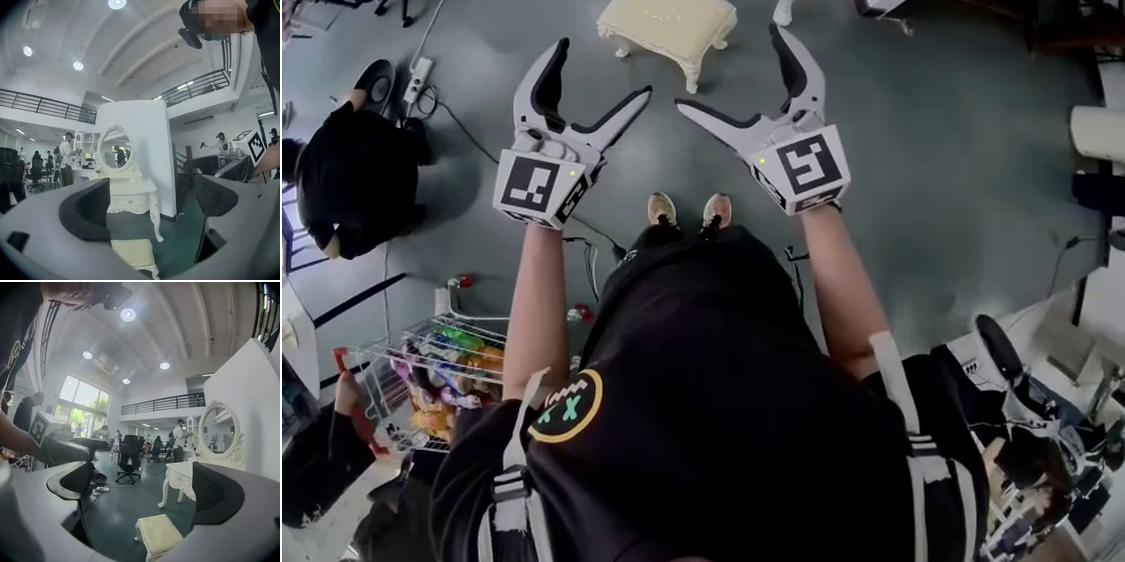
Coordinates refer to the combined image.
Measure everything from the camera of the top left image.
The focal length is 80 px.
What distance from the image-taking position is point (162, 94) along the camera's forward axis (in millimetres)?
3371

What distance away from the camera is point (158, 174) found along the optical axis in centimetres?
125.0

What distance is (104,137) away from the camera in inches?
49.01

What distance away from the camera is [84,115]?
147.42 inches

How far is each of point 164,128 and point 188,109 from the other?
1735mm

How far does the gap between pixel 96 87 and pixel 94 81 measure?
387mm

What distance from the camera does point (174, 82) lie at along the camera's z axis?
3832 mm

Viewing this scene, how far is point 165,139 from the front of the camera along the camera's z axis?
1.237 metres

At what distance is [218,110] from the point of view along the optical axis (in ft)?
6.711

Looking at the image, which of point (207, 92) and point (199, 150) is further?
point (199, 150)

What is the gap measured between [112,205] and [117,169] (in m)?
0.503

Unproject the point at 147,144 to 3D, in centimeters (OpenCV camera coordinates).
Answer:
(13.1, 8.4, 147.0)

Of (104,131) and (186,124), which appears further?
(186,124)

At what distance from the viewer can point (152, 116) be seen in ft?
4.803

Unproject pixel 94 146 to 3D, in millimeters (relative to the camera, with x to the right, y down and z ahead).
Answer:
(-1492, 226, 2615)

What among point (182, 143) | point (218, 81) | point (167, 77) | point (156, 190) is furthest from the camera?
point (167, 77)

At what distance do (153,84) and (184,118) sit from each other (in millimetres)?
3481
